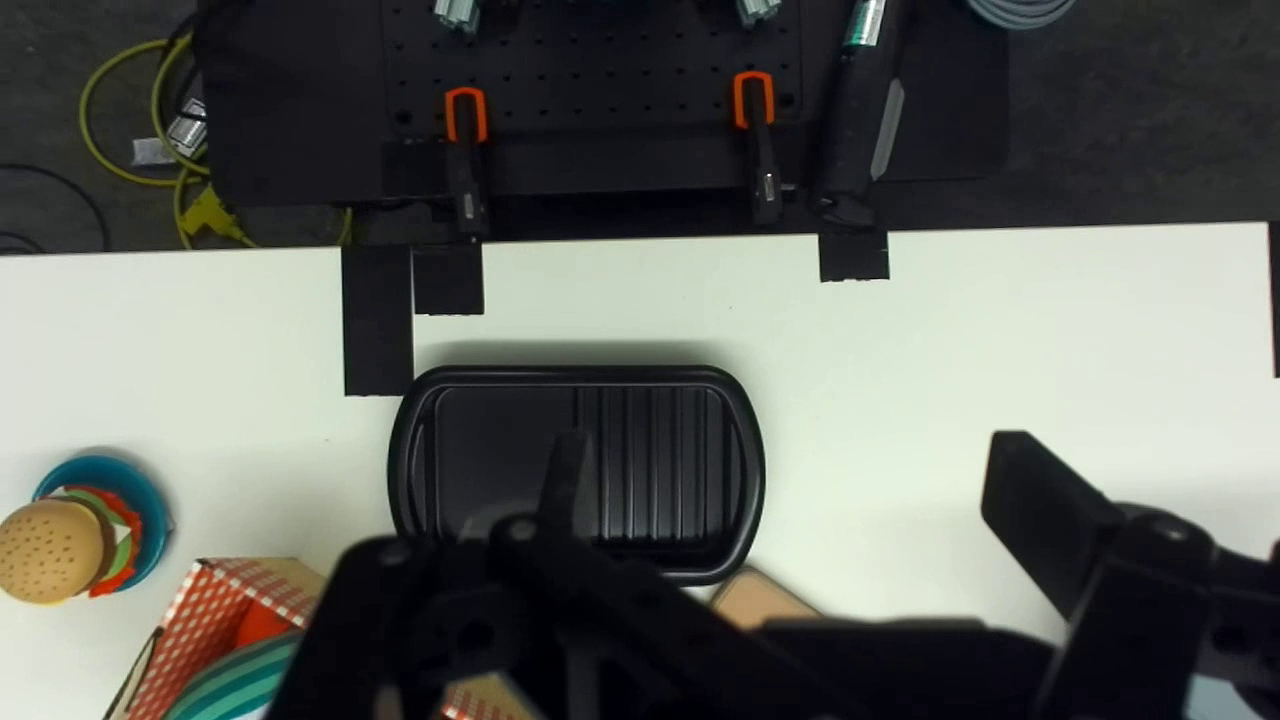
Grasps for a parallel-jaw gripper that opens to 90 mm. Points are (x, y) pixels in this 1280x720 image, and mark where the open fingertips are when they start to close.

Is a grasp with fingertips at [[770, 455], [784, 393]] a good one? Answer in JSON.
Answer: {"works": false, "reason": "finger_hits_object"}

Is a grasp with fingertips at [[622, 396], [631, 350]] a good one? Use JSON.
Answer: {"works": true}

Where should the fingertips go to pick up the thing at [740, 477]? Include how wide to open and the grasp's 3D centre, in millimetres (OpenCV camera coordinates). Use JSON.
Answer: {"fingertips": [[592, 399], [601, 348]], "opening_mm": 37, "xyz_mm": [-32, 9, 521]}

